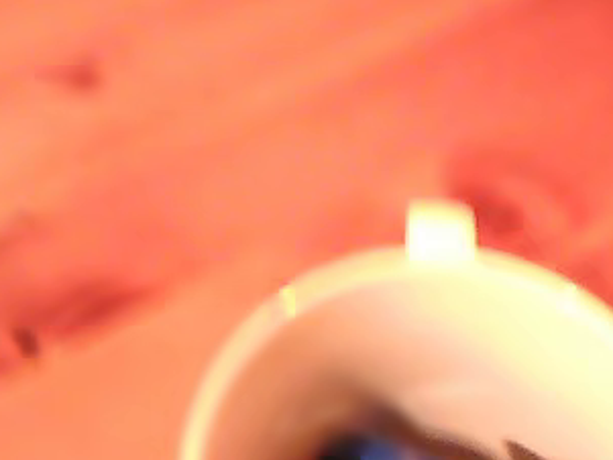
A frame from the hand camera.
Question: What's the distance from my viewpoint to the cup located at (447, 279)? No need to be exact.
Answer: 17cm from the camera.

Question: What's the distance from my viewpoint to the point at (90, 300)? No need to be exact.
Answer: 26cm from the camera.

Question: What's the distance from my viewpoint to the point at (400, 110)? No need to be exact.
Answer: 30cm from the camera.

Question: What's the distance from my viewpoint to the point at (47, 324)? No need to be exact.
Answer: 26cm from the camera.

Question: What's the distance from my viewpoint to the point at (326, 359)? No need to be exact.
Answer: 18cm from the camera.

Question: What's the distance from my viewpoint to the point at (306, 444)? No need to be exact.
Answer: 19cm from the camera.

Question: Along the viewing direction, how far away is the point at (379, 448)? No need to be exact.
Answer: I'd say 19cm.

